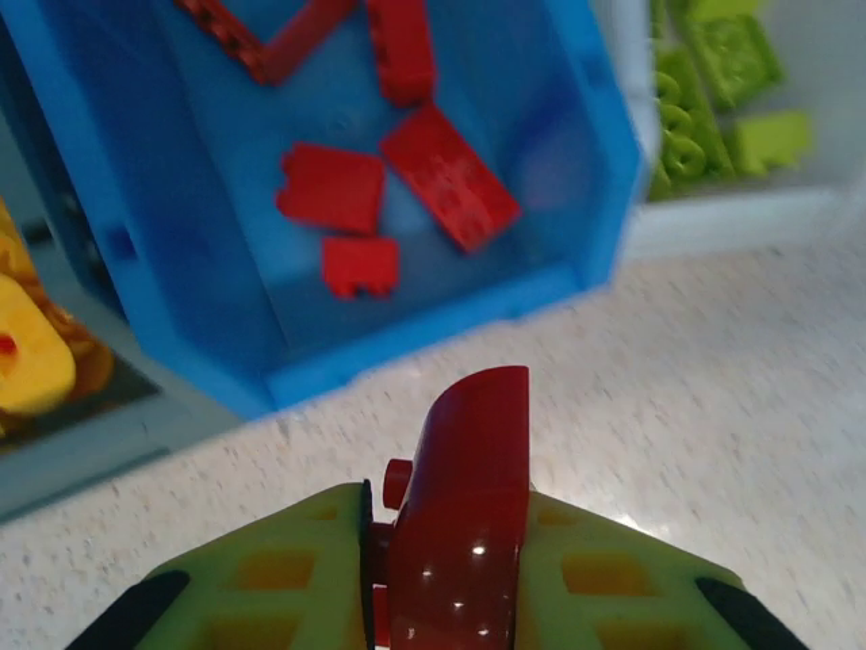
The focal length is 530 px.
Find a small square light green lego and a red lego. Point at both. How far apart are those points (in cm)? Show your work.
Small square light green lego: pixel (767, 142), depth ≈ 23.2 cm
Red lego: pixel (430, 156), depth ≈ 23.5 cm
Difference across the image ≈ 15.0 cm
Depth difference = 23.5 − 23.2 = 0.3 cm
Distance = √(difference across the image² + depth difference²) = √(15.0² + 0.3²) = 15.0 cm
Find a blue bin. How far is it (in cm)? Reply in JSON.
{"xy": [172, 142], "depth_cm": 20.0}
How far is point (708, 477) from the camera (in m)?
0.272
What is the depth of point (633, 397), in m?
0.268
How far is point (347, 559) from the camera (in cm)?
6.4
